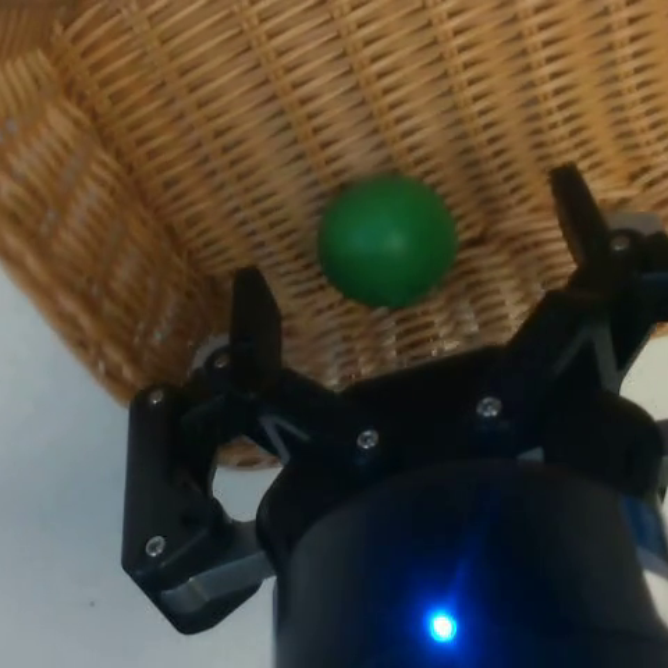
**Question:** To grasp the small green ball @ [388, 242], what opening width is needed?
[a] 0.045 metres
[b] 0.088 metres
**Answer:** a

